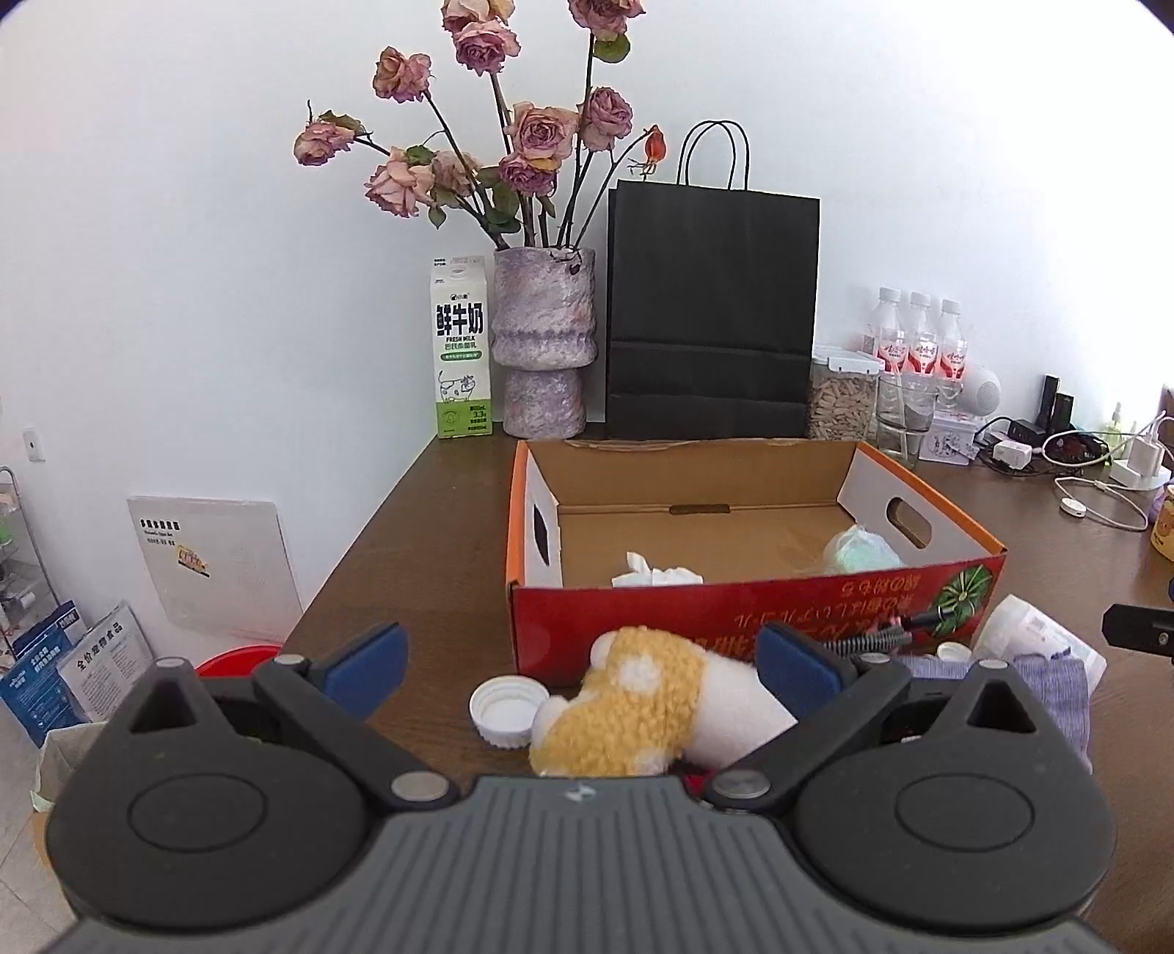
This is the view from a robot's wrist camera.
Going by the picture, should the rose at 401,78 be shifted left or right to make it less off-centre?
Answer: Right
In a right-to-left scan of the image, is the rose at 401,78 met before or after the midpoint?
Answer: After
